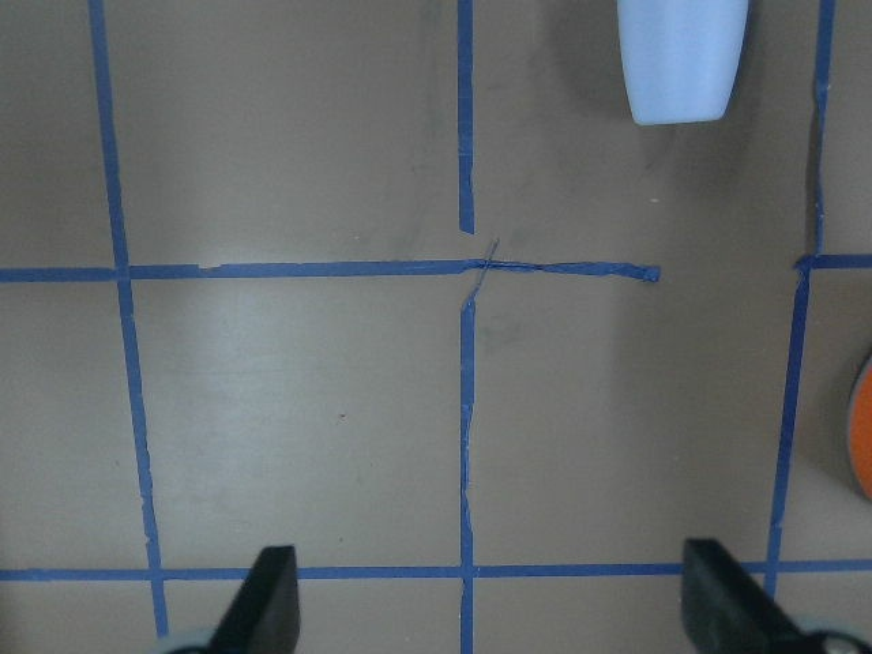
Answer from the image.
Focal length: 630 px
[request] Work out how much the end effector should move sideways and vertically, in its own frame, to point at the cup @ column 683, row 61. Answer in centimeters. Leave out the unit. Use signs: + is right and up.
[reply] [12.6, 18.9]
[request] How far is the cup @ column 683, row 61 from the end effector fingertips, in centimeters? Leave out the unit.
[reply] 31.9
